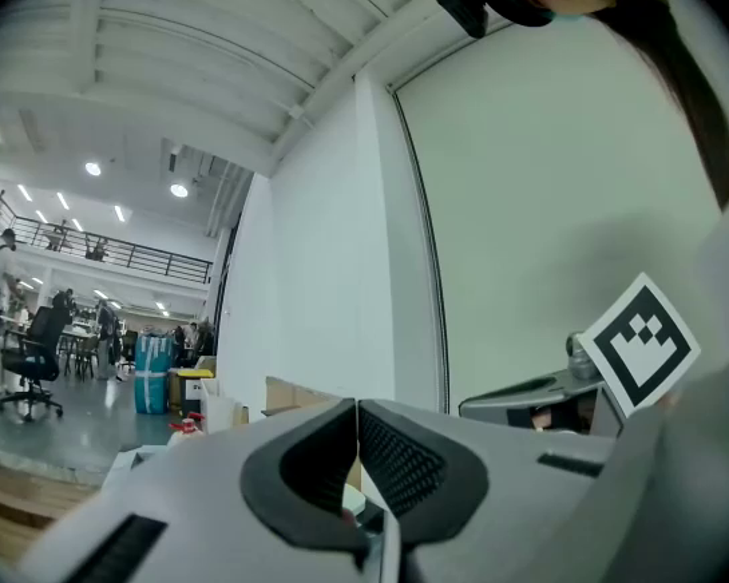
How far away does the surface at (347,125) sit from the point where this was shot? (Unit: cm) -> 91 centimetres
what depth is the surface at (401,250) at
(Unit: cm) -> 51 centimetres
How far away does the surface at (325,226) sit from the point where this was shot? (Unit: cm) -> 73 centimetres
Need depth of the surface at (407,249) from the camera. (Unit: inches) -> 21 inches
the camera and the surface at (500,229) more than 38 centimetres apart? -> yes
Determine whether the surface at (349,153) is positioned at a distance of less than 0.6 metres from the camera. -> no
